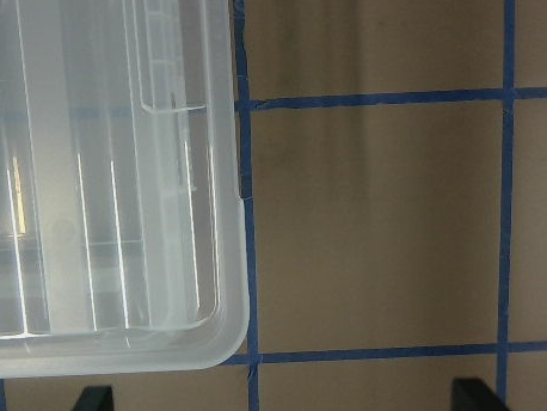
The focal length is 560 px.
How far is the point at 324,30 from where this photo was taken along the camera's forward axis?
0.485 metres

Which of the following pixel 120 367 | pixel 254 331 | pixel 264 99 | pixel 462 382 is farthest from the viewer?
pixel 254 331

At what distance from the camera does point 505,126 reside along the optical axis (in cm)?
50.9

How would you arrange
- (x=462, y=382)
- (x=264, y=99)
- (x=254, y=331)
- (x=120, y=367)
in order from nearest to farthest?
(x=462, y=382) → (x=120, y=367) → (x=264, y=99) → (x=254, y=331)

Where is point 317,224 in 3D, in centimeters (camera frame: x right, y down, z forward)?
(3.9, 1.7, 51.1)

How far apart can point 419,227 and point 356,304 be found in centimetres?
9.1

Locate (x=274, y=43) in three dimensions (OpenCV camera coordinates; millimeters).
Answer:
(0, -141, 483)

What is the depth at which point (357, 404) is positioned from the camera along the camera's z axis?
541 mm

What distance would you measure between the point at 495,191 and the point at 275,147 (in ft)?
0.668

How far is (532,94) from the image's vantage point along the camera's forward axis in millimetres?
506

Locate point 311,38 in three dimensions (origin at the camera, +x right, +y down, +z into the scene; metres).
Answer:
(0.033, -0.145, 0.485)

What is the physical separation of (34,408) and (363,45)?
17.89 inches

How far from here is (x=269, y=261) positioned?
1.684ft

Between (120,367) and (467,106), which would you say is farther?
(467,106)

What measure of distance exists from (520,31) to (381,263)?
0.778 feet

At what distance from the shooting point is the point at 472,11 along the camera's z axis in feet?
1.612

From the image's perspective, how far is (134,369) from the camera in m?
0.319

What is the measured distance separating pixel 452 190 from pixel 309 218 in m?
0.131

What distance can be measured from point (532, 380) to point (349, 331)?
18.3cm

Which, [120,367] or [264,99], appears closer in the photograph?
[120,367]

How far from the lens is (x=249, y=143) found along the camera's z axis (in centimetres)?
49.5

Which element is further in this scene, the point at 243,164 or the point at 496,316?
the point at 496,316

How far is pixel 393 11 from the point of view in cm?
48.7
